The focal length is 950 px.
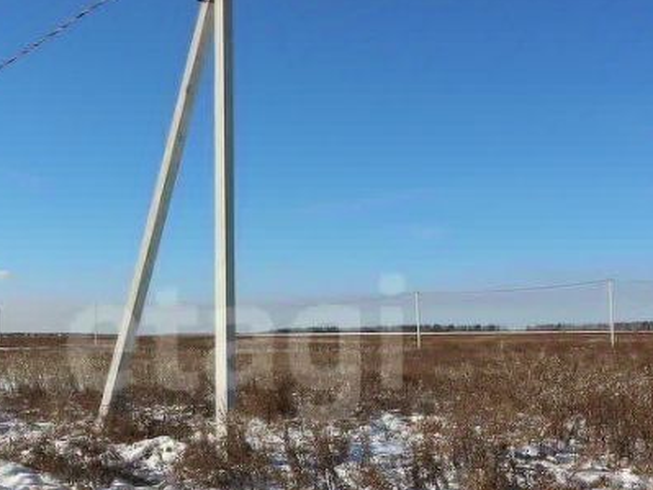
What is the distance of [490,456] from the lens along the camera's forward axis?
387 inches

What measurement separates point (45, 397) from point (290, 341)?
2414 centimetres

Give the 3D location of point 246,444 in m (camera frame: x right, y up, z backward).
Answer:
(-0.91, -2.15, -10.43)

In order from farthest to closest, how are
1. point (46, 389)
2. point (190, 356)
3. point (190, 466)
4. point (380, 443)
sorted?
point (190, 356) > point (46, 389) > point (380, 443) > point (190, 466)

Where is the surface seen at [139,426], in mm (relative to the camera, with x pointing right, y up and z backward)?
(-2558, -2436, -12827)

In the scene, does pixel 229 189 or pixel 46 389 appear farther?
pixel 46 389

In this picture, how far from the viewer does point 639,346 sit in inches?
1442

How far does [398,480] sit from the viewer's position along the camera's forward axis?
9619 millimetres

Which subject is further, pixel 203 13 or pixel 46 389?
pixel 46 389

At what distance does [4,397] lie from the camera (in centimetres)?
1752

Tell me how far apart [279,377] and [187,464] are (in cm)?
749

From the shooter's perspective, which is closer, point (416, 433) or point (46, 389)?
point (416, 433)

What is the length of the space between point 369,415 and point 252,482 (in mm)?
4727

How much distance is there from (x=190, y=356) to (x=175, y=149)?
48.1 ft

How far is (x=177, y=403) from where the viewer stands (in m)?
15.8

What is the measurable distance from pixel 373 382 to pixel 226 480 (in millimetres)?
9587

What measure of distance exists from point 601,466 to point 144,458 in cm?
503

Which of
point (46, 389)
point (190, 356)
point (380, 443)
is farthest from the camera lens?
point (190, 356)

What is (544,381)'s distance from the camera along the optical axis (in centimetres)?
1676

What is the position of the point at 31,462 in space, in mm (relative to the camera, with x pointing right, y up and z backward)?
(-3453, -2520, -10968)

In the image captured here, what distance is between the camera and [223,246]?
1197 centimetres

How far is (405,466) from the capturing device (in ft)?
33.5

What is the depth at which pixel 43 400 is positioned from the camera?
16.7 metres
